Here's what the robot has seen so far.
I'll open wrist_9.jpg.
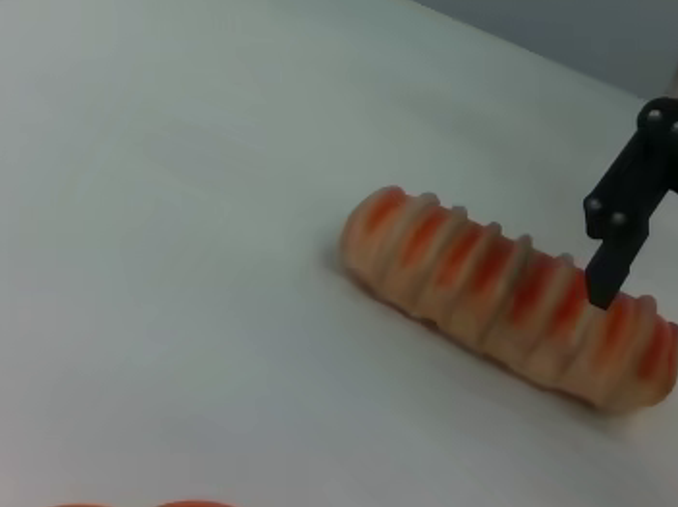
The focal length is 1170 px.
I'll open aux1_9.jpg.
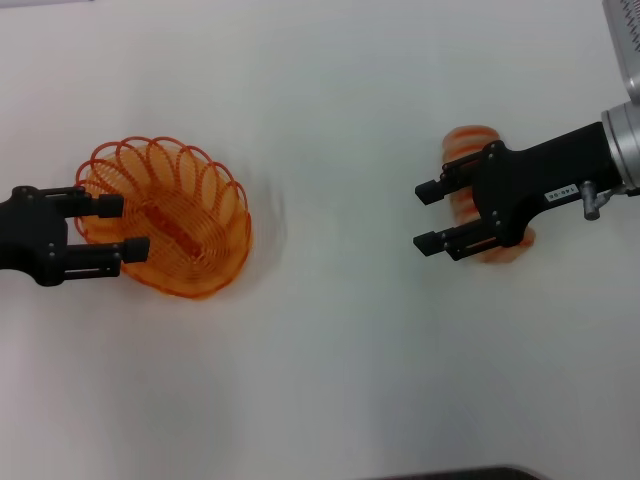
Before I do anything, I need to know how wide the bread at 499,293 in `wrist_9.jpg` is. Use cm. 4.8 cm
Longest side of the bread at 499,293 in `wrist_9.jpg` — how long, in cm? 13.9 cm
